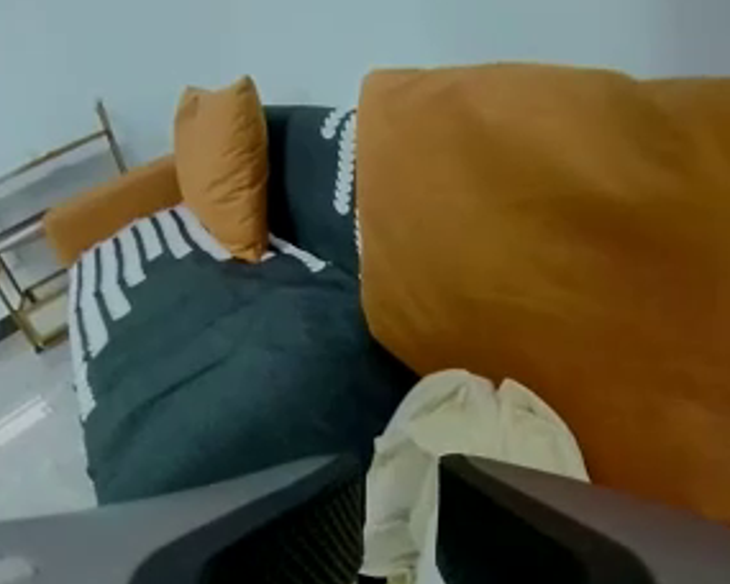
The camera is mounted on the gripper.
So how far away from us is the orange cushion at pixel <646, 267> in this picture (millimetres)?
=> Roughly 204 millimetres from the viewpoint.
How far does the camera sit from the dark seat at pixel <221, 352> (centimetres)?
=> The camera is 59.6 centimetres from the dark seat at pixel <221, 352>.
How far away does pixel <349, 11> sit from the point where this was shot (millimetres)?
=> Somewhere near 537 millimetres.
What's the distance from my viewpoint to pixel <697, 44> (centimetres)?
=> The depth is 22.8 centimetres.
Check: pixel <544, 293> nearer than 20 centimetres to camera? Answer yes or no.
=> No.
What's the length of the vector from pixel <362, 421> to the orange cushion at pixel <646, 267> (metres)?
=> roughly 0.377 metres
